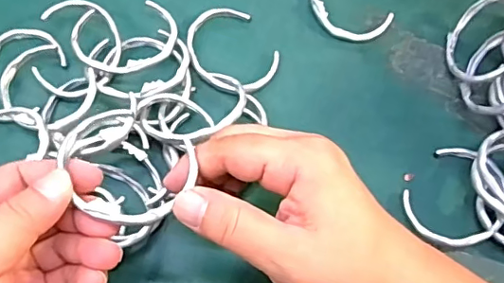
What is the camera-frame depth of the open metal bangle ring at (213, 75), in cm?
36.4
